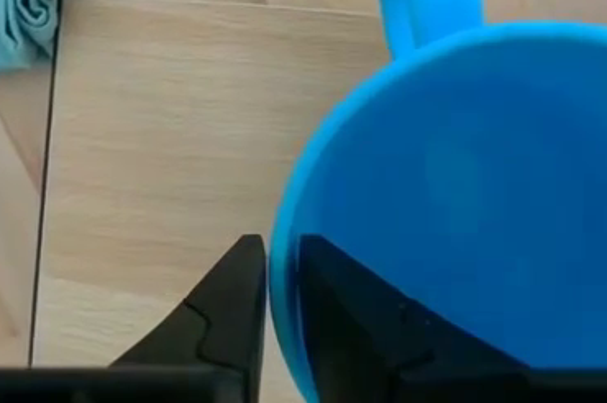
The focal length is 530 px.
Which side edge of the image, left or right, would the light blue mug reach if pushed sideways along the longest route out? left
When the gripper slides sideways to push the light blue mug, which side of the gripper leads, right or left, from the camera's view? right
